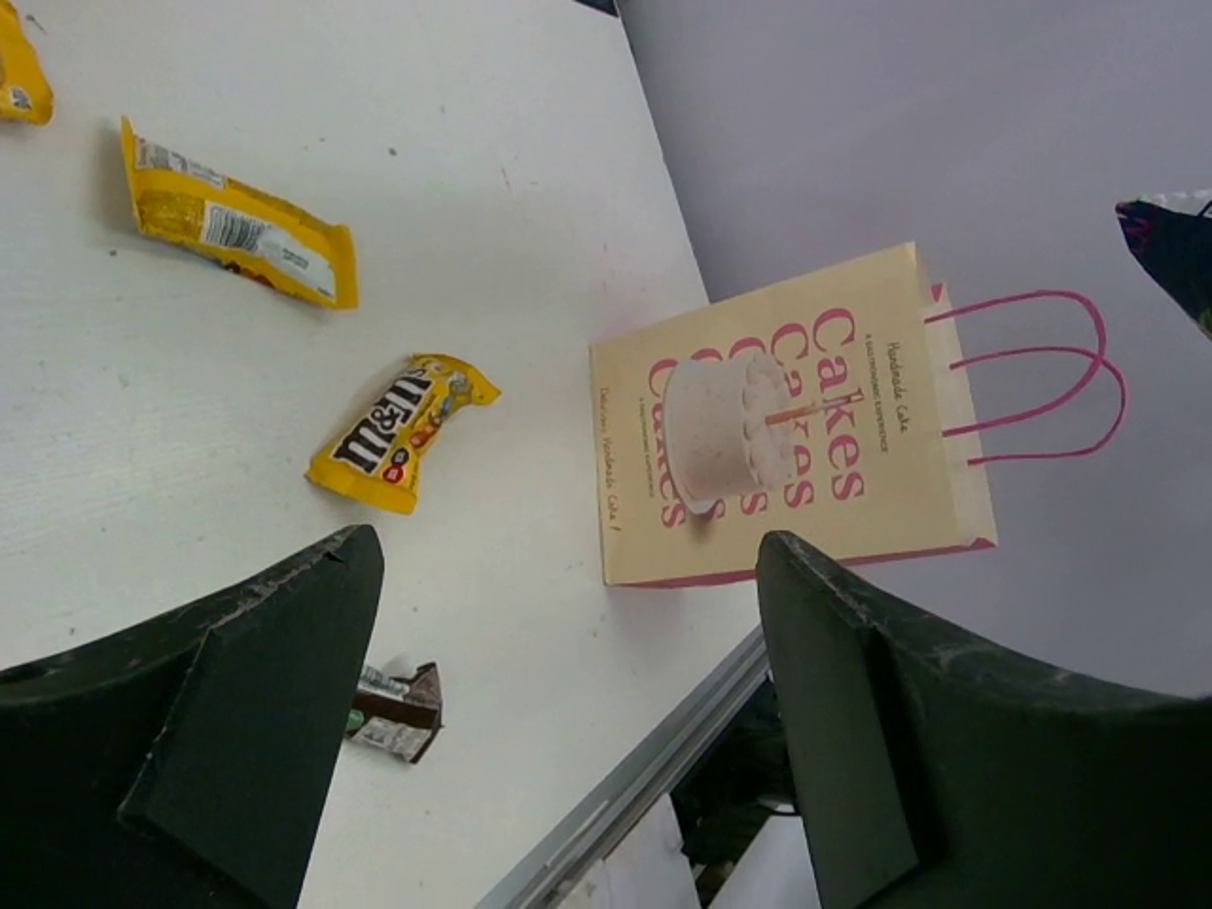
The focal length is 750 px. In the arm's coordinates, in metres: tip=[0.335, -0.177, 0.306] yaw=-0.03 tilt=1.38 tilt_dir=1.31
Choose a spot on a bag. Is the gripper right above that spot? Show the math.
Bag: at (802, 406)
Where the gripper would land: (83, 657)
Offset right in the picture ≈ 0.344 m
Offset up in the picture ≈ 0.192 m
Picture right, in the arm's axes = (cos(yaw), sin(yaw)) = (cos(-0.03), sin(-0.03)) = (1.000, -0.030)
Picture up, in the arm's axes = (-sin(yaw), cos(yaw)) = (0.030, 1.000)
Move = offset right × picture right + offset up × picture up = 0.344 × (1.000, -0.030) + 0.192 × (0.030, 1.000) = (0.350, 0.182) m
Target = tip + move = (0.335, -0.177) + (0.350, 0.182) = (0.685, 0.005) m
Distance to move = √(0.350² + 0.182²) = 0.394 m
Lined up (within 0.02 m)? 0.394 ≥ 0.02, so no
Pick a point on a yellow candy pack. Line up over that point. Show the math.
Yellow candy pack: at (262, 237)
Where the gripper would land: (83, 657)
Offset right in the picture ≈ 0.023 m
Offset up in the picture ≈ 0.222 m
Picture right, in the arm's axes = (cos(yaw), sin(yaw)) = (cos(-0.03), sin(-0.03)) = (1.000, -0.030)
Picture up, in the arm's axes = (-sin(yaw), cos(yaw)) = (0.030, 1.000)
Move = offset right × picture right + offset up × picture up = 0.023 × (1.000, -0.030) + 0.222 × (0.030, 1.000) = (0.030, 0.221) m
Target = tip + move = (0.335, -0.177) + (0.030, 0.221) = (0.365, 0.044) m
Distance to move = √(0.030² + 0.221²) = 0.223 m
Lined up already (within 0.02 m)? 0.223 ≥ 0.02, so no
